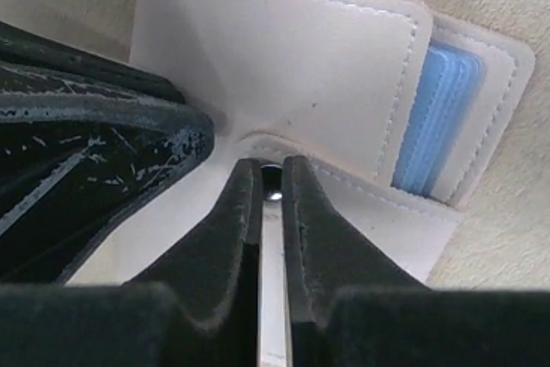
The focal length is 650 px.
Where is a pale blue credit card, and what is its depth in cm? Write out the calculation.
Pixel: (450, 83)
Opposite edges: (411, 114), (459, 128)
Span in pixels = √((459 − 411)² + (128 − 114)²) = 50 px
Physical span ≈ 1.1 cm
Depth = focal length × physical span / span in pixels = 650 × 1.1 / 50 = 14.3 cm
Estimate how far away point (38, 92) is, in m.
0.100
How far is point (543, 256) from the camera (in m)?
0.153
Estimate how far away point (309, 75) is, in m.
0.134
